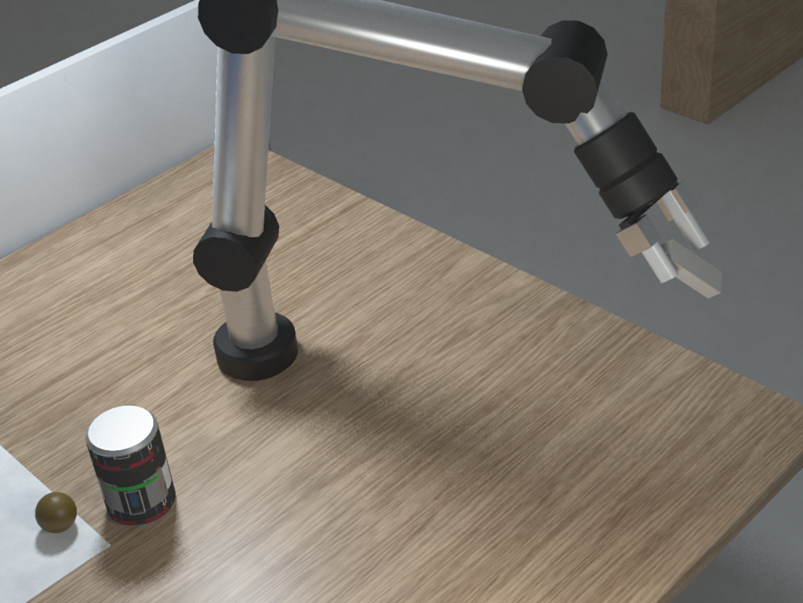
Could you estimate how far the can seen at (131, 465) is from the camera?
A. 2.7 ft B. 6.9 ft C. 4.3 ft
C
Please tell me the depth of the ball seen at (56, 512) as seen from the camera.
A. 2.0 ft B. 4.4 ft C. 9.5 ft D. 0.9 ft
B
When you look at this picture and think about how far things are from the camera, which would you say is nearer, the block seen at (693, 269) or the surface at (352, 113)?
A. the surface at (352, 113) B. the block seen at (693, 269)
B
what is distance between the surface at (89, 438) and the ball seen at (56, 512)
A. 0.6 ft B. 0.2 ft C. 0.3 ft D. 0.4 ft
C
